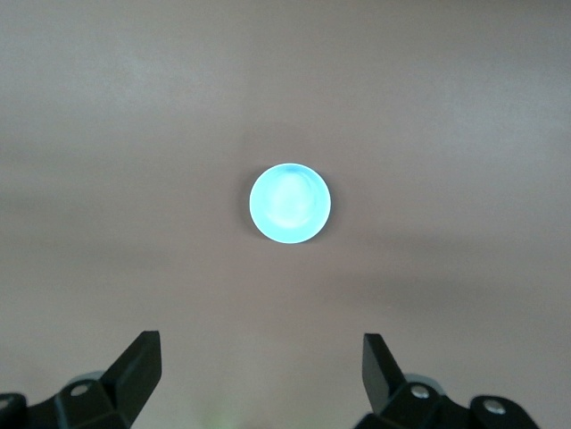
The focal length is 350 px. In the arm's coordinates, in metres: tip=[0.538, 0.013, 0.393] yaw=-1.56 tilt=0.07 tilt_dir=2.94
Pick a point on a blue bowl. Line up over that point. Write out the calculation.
Blue bowl: pixel (290, 203)
Going straight down, the gripper lands at: (282, 208)
Gap right in the image ≈ 0.013 m
Gap up in the image ≈ 0.009 m
Image right, in the arm's axes = (cos(yaw), sin(yaw)) = (cos(-1.56), sin(-1.56)) = (0.011, -1.000)
Image up, in the arm's axes = (-sin(yaw), cos(yaw)) = (1.000, 0.011)
Move = gap right × image right + gap up × image up = 0.013 × (0.011, -1.000) + 0.009 × (1.000, 0.011) = (0.009, -0.013) m
Target = tip + move = (0.538, 0.013) + (0.009, -0.013) = (0.547, 0.000) m
Distance to move = √(0.009² + (-0.013)²) = 0.016 m
Lined up before the move (within 0.02 m)? 0.016 < 0.02, so yes
